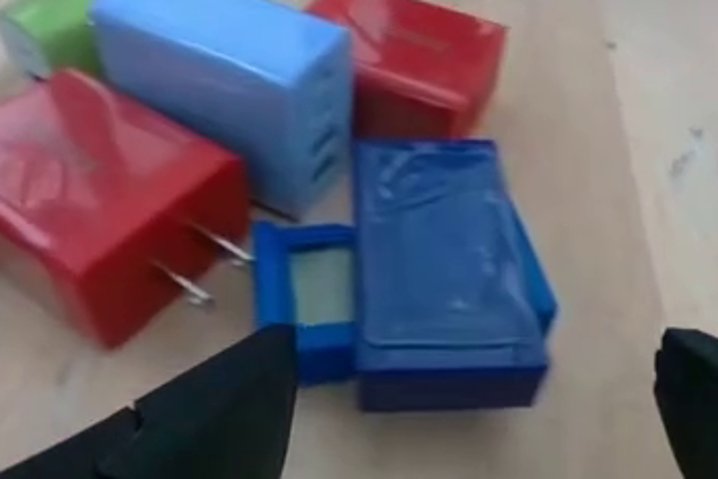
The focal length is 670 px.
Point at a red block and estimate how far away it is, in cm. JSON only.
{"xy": [68, 181], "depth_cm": 14.0}
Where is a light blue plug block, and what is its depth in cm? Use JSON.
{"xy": [214, 54], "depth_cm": 14.5}
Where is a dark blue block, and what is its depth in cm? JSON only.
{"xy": [449, 344], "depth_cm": 11.8}
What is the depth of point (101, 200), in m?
0.14
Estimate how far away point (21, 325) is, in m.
0.14
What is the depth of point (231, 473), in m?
0.08
